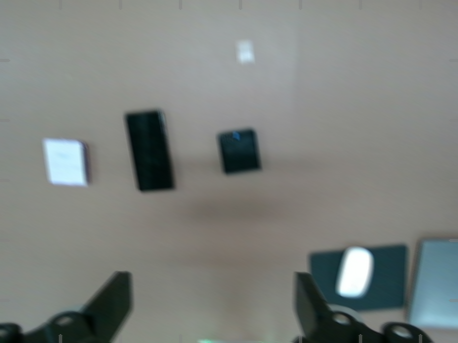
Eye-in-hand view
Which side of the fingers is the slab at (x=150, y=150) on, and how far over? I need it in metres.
0.145 meters left
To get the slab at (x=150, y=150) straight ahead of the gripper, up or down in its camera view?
up
